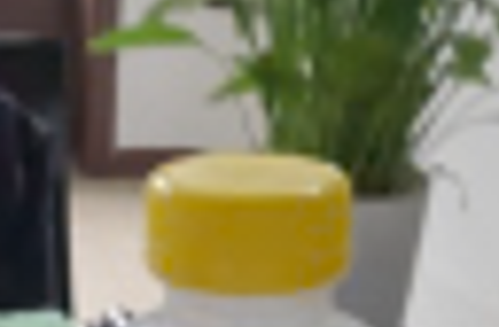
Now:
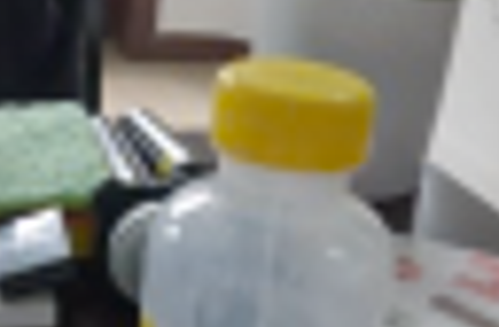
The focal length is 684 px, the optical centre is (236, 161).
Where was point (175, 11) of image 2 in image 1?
[132, 125]
